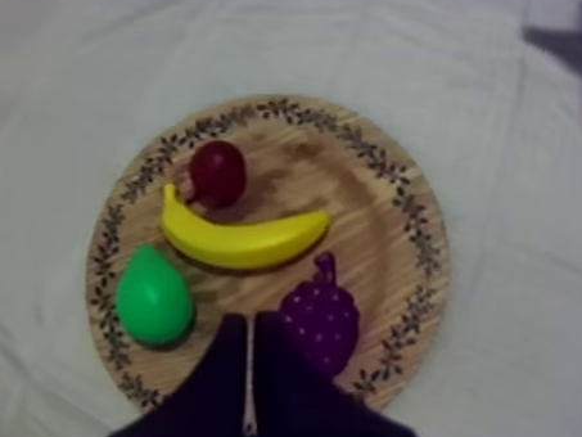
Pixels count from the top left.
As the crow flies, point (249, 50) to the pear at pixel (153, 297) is 11.6 inches.
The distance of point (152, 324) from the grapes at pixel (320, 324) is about 5.2 inches.
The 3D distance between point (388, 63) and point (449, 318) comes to 10.2 inches.
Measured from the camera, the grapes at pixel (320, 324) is 13.8 inches away.
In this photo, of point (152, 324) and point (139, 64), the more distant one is point (139, 64).
